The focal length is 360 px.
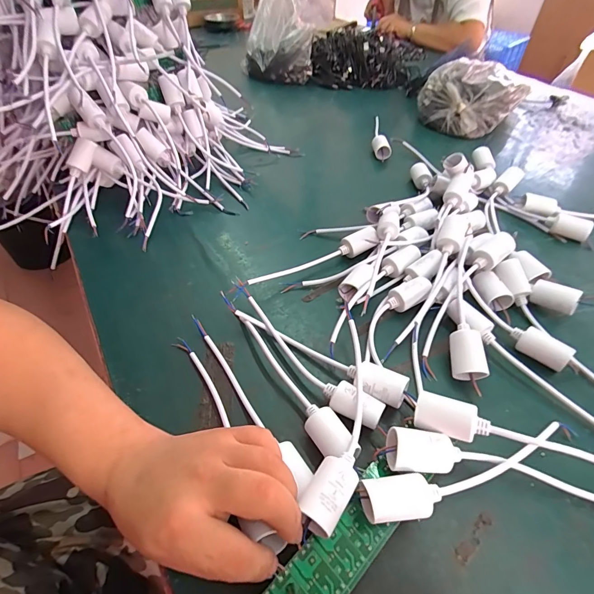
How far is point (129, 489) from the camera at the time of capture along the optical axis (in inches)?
9.07

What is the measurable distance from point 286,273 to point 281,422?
0.592ft

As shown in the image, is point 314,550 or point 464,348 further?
point 464,348

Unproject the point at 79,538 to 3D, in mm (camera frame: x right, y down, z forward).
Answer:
(-210, 233, 348)

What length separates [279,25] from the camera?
0.965 metres

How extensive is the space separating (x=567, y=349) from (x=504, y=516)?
6.66 inches

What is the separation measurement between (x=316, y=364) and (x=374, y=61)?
88.7 centimetres

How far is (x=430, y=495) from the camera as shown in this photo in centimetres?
25.4

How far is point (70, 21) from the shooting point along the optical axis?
502 mm

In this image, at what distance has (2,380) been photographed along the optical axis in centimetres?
26.7

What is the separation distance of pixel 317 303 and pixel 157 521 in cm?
26.5

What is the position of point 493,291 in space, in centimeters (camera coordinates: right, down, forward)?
(21.7, -0.6, 39.8)

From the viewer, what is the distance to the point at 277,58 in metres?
0.940

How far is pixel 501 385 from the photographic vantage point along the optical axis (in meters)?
0.344

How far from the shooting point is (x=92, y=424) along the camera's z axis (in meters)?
0.260

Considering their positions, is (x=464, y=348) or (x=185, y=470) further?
(x=464, y=348)

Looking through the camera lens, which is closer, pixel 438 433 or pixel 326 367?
pixel 438 433

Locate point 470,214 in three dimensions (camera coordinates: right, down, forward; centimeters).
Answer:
(24.6, -11.7, 51.0)

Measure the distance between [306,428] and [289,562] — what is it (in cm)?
9.2

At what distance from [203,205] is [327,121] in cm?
66.9

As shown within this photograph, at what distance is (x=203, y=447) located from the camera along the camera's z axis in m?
0.239

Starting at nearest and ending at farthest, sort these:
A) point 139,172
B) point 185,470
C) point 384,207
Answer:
point 185,470 < point 384,207 < point 139,172

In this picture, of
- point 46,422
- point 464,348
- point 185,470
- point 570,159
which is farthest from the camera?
point 570,159
